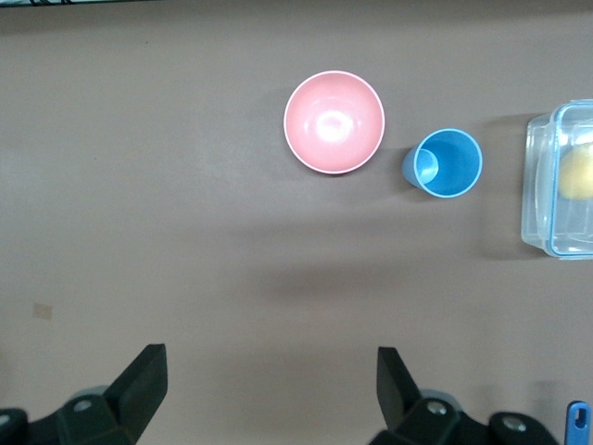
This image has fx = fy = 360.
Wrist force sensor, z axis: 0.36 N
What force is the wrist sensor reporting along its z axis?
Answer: The wrist sensor reports 0.36 N along its z axis.
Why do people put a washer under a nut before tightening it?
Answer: A washer spreads the load over a wider area and helps protect the surface from damage.
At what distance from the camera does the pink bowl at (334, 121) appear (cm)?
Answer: 51.9
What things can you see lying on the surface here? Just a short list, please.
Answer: Pink bowl, blue cup, clear container with a pale yellow object, part of something blue
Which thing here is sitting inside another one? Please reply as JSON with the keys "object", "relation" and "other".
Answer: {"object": "pale yellow object", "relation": "in", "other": "clear container"}
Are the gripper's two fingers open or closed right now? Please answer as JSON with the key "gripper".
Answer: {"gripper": "open"}
